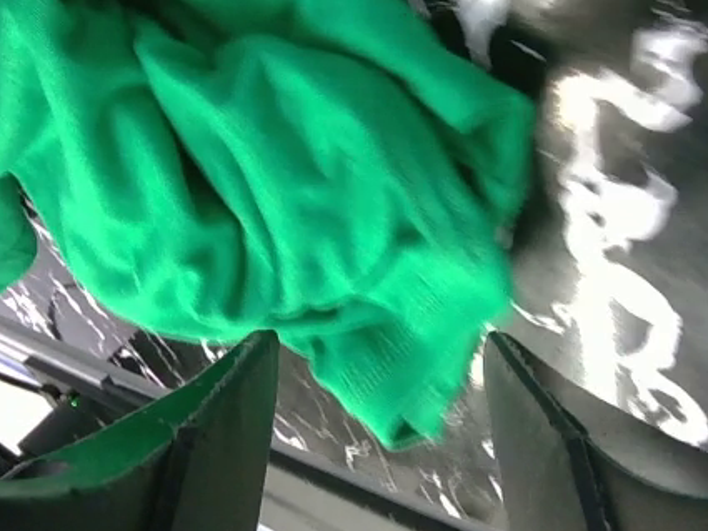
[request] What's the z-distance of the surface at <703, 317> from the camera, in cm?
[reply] 15.6 centimeters
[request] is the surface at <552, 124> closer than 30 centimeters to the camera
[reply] yes
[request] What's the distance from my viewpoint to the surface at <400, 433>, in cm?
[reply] 24.8 centimeters
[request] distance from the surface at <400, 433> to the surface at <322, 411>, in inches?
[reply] 3.3 inches
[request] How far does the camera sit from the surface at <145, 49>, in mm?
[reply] 157 millimeters
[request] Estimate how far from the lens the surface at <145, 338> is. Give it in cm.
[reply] 40.4 centimeters
